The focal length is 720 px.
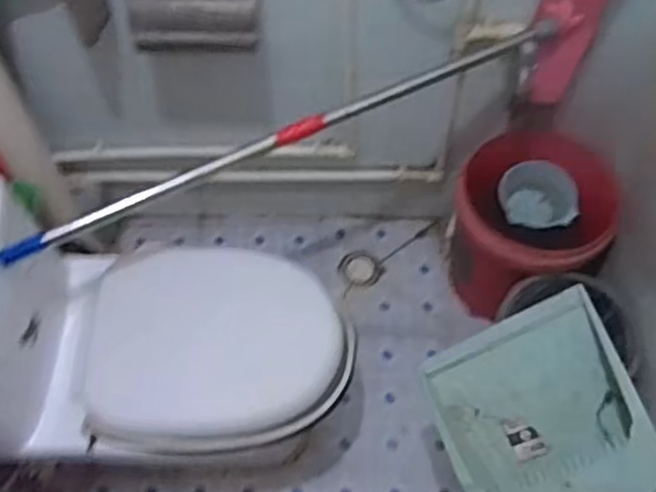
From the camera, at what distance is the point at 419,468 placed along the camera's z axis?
4.321 ft

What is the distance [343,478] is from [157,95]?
2.518 feet

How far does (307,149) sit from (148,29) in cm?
41.0

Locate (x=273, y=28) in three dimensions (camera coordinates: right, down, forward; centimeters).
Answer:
(-9.5, -37.6, 122.6)

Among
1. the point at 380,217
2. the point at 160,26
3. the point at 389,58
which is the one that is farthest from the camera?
the point at 380,217

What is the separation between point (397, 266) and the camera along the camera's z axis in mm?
1482

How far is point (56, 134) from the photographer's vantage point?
1.252m

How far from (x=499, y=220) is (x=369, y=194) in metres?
0.284

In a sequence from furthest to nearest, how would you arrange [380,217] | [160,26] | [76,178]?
[380,217] → [76,178] → [160,26]

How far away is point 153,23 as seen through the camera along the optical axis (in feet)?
3.347

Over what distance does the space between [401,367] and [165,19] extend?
0.768 meters

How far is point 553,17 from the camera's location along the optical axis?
105.8cm

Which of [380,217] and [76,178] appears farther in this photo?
[380,217]

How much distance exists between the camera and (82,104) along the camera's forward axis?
1242mm

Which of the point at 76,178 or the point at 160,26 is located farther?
the point at 76,178

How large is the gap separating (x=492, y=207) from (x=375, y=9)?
0.492 metres

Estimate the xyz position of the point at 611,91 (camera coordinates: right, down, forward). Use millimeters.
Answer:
(462, -254, 1198)

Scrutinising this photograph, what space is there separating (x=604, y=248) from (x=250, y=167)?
2.276ft

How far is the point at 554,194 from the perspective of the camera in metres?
1.327

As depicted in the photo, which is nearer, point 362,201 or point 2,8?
point 2,8

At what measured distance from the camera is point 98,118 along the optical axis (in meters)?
1.270

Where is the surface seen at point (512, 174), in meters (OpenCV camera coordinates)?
(0.343, -0.135, 1.356)

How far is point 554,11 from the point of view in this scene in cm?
105.3
